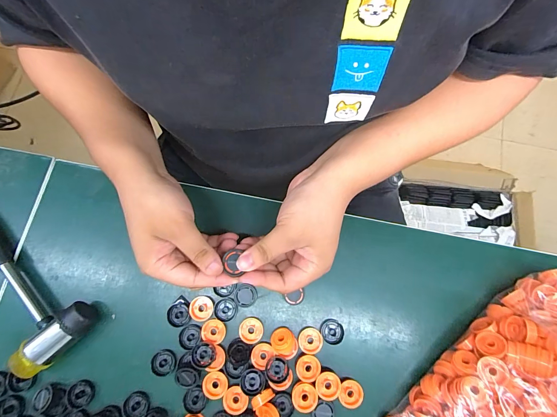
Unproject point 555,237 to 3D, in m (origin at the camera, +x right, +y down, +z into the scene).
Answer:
(1.044, 0.110, 1.117)

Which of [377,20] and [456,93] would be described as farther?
[456,93]

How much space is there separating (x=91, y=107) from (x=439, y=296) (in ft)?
1.392

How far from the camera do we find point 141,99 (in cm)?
26.5

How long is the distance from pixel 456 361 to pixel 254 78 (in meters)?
0.332

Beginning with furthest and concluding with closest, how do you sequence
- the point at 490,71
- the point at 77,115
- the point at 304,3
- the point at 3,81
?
the point at 3,81 > the point at 77,115 > the point at 490,71 > the point at 304,3

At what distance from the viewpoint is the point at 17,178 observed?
0.367 m

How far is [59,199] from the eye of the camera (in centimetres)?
36.2

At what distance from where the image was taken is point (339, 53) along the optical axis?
0.202 metres

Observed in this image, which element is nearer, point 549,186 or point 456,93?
point 456,93

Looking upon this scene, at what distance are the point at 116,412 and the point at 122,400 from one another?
1.1 centimetres

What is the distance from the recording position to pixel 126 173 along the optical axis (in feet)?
0.862

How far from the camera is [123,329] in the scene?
1.091 feet

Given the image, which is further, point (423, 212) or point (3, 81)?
point (3, 81)

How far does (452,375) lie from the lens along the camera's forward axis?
298 mm

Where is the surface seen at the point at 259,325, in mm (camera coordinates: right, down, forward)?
(-21, 130, 329)

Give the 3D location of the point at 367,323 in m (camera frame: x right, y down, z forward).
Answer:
(0.101, 0.130, 0.334)

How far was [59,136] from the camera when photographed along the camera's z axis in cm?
122.8

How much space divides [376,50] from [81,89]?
0.280 metres

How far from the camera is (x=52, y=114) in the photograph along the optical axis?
1.219m

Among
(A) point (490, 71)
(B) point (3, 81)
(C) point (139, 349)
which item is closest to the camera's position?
(A) point (490, 71)

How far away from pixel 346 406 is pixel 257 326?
0.402 feet

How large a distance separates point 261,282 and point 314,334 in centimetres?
10.5
